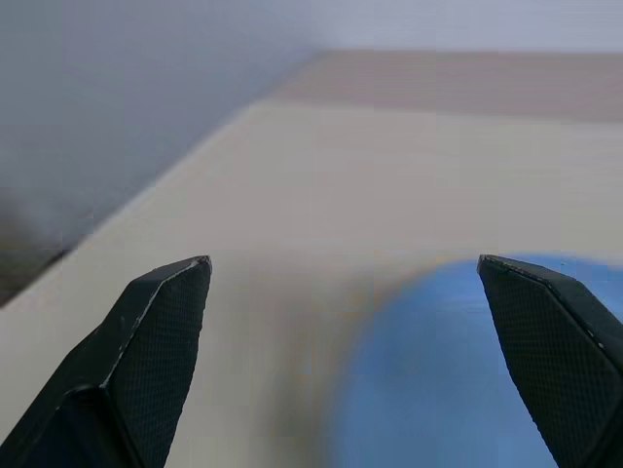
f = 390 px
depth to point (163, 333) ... 3 in
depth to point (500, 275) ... 4 in
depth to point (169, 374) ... 3 in
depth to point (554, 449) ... 3 in
